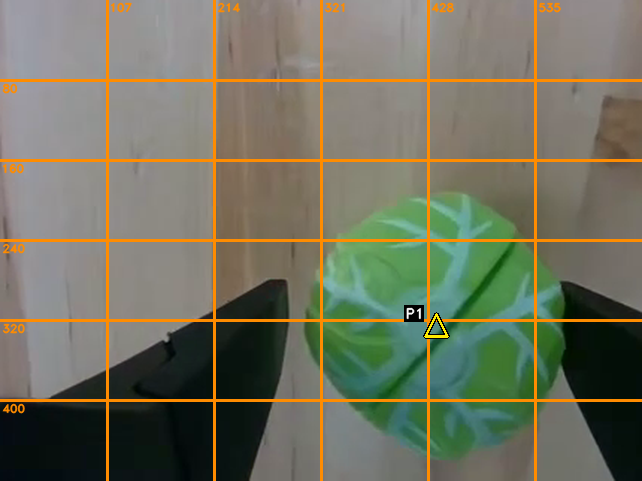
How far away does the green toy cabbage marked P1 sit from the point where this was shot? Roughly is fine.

Around 86 millimetres

